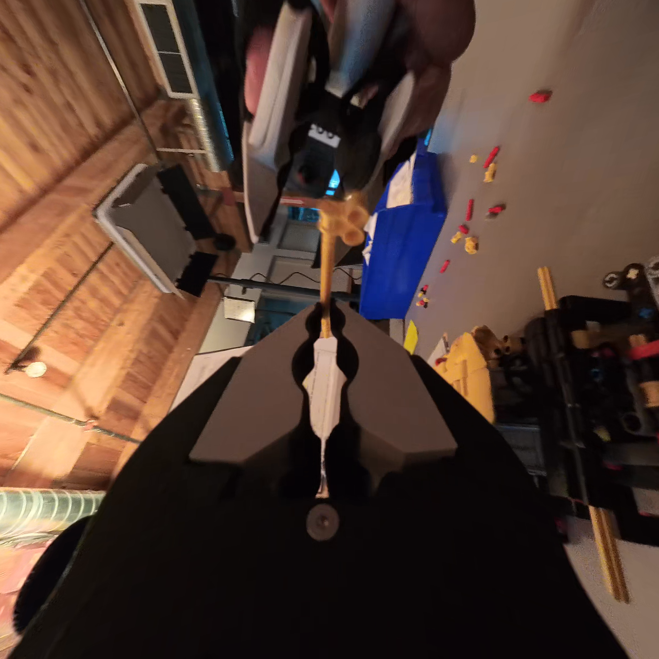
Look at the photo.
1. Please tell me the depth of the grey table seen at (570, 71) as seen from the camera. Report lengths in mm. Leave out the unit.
184
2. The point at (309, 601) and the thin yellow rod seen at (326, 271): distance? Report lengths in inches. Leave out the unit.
3.8
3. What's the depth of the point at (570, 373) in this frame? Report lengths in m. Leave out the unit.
0.107
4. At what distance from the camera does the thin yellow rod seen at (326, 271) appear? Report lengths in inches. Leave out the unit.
4.4
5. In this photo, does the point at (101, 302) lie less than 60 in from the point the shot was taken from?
no
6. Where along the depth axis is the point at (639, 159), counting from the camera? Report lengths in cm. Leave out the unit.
13.1
